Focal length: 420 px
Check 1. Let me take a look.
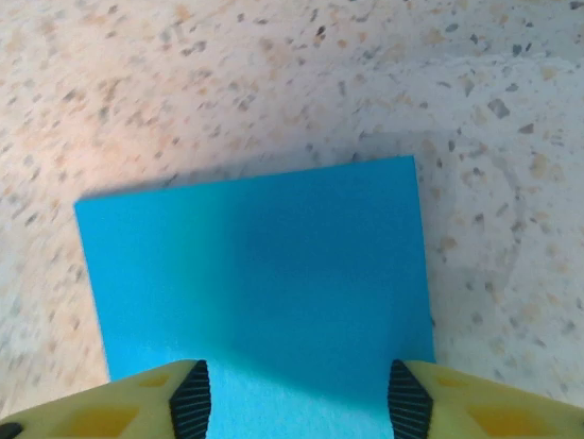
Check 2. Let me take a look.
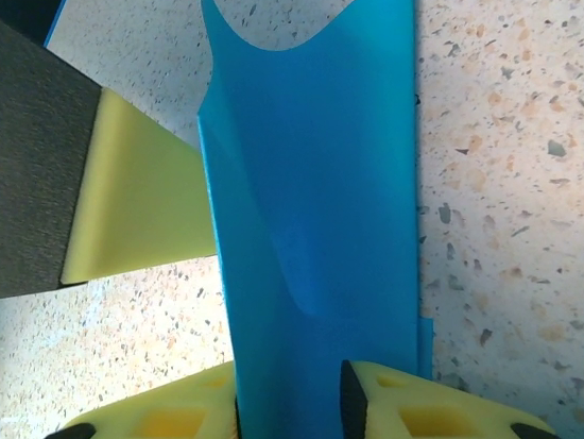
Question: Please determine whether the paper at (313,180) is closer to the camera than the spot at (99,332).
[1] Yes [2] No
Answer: [1]

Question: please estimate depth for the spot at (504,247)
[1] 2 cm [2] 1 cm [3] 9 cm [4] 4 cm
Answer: [3]

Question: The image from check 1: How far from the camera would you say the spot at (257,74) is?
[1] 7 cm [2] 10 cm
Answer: [2]

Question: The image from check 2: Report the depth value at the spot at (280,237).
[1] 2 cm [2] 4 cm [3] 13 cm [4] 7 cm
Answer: [3]

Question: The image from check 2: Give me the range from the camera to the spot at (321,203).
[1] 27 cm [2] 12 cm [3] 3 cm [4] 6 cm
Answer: [2]

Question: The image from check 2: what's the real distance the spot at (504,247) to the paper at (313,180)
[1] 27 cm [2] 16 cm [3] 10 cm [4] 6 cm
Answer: [4]

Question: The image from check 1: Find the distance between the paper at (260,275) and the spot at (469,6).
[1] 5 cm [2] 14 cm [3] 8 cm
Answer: [3]

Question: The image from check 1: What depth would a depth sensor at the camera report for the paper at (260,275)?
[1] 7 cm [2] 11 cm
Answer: [2]

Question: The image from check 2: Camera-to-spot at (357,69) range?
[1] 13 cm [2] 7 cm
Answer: [1]

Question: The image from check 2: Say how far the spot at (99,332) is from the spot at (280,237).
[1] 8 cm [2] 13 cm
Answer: [2]

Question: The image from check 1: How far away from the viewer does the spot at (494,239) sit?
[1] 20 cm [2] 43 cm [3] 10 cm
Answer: [3]

